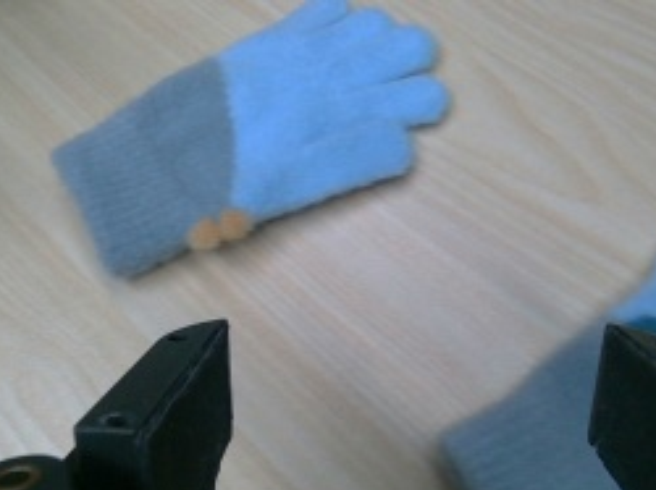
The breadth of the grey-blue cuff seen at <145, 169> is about 5.3 cm.
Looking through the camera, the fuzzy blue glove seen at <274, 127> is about 18.8 cm away.
